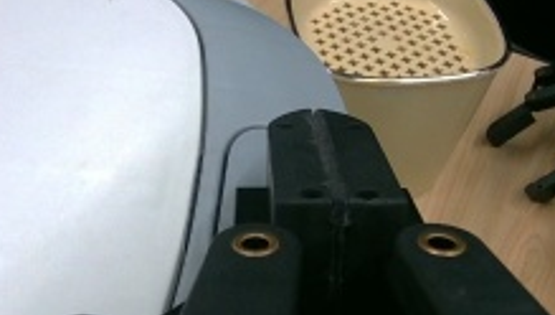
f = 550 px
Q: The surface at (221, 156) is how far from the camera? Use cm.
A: 11.2 centimeters.
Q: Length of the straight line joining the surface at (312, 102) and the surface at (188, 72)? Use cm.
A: 3.2 centimeters.
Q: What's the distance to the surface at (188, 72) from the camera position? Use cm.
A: 13.7 centimeters.
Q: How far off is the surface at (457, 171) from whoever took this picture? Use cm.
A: 45.3 centimeters.
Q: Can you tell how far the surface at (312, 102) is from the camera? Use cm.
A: 14.1 centimeters.
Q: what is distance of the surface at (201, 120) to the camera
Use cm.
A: 12.2 centimeters.
